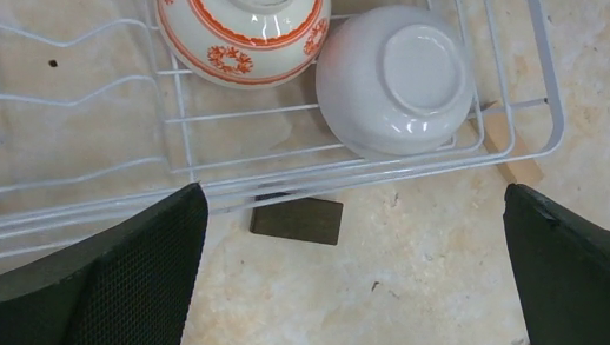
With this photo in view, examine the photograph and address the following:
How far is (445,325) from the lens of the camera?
389 mm

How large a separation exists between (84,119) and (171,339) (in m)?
0.245

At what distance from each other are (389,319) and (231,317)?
0.114 meters

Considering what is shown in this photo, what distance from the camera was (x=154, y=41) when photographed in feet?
1.143

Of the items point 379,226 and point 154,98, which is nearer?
point 154,98

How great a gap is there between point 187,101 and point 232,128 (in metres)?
0.035

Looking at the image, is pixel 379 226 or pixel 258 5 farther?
pixel 379 226

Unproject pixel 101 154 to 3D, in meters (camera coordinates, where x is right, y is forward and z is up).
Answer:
(-0.128, 0.337, 0.012)

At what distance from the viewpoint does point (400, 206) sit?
0.385 meters

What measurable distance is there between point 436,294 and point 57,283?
1.124ft

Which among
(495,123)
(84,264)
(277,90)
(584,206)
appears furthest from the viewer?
(584,206)

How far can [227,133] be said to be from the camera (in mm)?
357

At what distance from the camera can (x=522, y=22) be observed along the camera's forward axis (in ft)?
1.383

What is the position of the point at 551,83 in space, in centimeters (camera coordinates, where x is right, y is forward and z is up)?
(15.0, 29.3, 5.4)

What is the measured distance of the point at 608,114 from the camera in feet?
1.441

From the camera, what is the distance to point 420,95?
1.014 feet

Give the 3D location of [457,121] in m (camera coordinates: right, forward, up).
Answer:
(0.100, 0.324, 0.033)

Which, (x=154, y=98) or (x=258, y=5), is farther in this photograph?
(x=154, y=98)

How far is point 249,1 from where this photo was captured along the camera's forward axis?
275 millimetres

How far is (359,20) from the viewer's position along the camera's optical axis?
1.051 feet

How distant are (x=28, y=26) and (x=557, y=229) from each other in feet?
1.101

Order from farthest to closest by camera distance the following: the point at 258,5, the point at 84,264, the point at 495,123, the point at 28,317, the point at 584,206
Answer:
the point at 584,206
the point at 495,123
the point at 258,5
the point at 84,264
the point at 28,317

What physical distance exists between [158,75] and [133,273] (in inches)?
10.26
